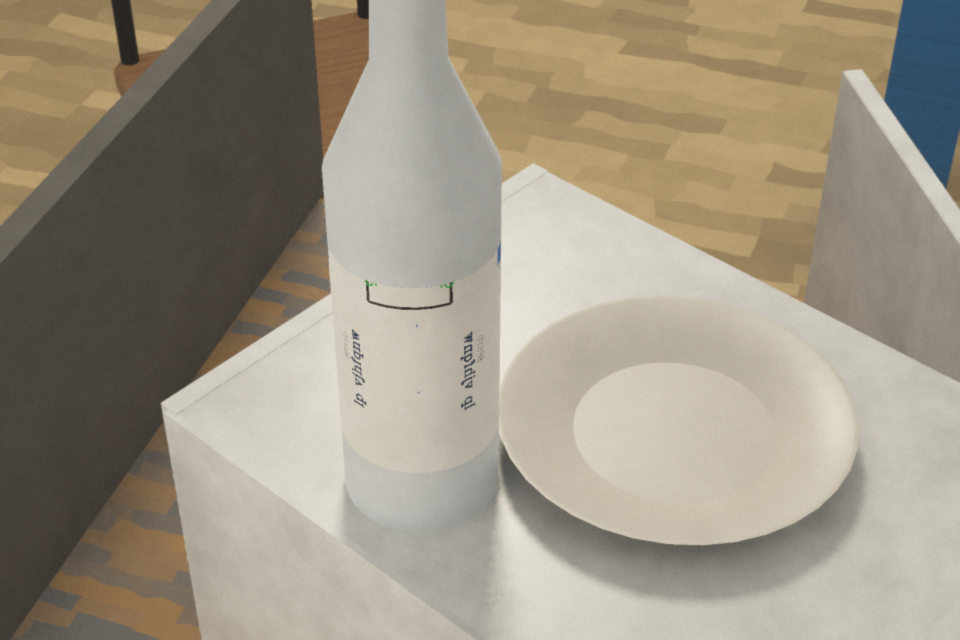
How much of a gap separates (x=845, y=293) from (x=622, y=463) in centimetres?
39.2

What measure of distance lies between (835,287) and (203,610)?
1.656 feet

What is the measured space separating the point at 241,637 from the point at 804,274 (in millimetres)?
2061

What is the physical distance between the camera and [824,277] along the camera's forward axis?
46.57 inches

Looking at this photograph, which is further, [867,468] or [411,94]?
[867,468]

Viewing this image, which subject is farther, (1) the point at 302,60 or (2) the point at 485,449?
(1) the point at 302,60

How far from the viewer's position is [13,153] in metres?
3.124

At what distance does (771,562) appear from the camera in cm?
76.8

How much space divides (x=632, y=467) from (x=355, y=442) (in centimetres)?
14.2

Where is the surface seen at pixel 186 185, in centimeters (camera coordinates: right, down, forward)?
(-21.7, -9.9, 121.0)

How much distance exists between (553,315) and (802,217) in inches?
84.33

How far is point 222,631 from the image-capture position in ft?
3.071

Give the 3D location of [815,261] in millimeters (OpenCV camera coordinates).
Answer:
(245, -43, 1197)

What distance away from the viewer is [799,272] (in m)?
2.847

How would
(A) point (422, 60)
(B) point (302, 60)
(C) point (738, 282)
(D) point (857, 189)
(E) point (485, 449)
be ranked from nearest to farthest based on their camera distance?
(A) point (422, 60) < (E) point (485, 449) < (C) point (738, 282) < (D) point (857, 189) < (B) point (302, 60)

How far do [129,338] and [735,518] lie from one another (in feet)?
1.812

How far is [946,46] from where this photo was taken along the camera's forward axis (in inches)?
106.73

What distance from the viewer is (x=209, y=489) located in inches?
33.58

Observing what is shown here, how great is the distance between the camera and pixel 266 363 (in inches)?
34.46

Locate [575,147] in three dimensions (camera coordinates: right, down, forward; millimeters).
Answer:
(183, -331, 3140)

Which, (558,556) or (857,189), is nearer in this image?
(558,556)

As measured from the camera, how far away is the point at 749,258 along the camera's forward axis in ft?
9.440

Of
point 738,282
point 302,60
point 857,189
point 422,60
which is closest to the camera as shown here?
point 422,60
